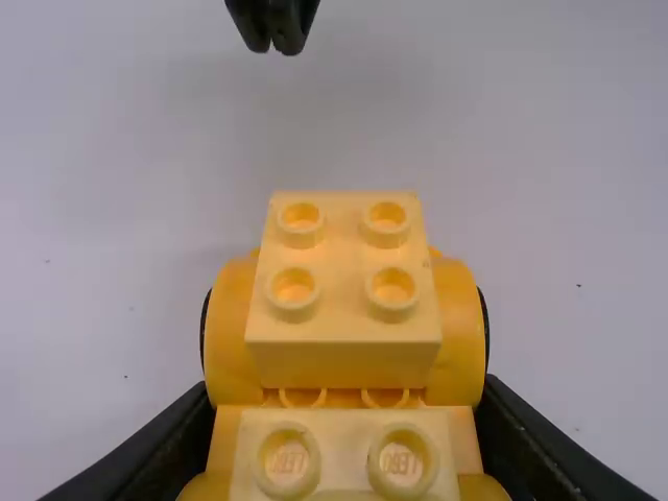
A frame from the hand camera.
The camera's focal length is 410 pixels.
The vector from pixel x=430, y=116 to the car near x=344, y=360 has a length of 12.9 cm.
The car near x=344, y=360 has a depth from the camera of 6.7 cm.
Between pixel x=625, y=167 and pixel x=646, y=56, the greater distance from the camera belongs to pixel x=646, y=56.
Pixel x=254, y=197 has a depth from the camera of 14.3 cm.
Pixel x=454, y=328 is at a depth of 7.9 cm.
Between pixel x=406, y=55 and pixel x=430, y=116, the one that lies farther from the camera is pixel x=406, y=55.
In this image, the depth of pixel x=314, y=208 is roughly 8.0 cm.
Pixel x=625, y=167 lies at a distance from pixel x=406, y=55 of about 10.6 cm.
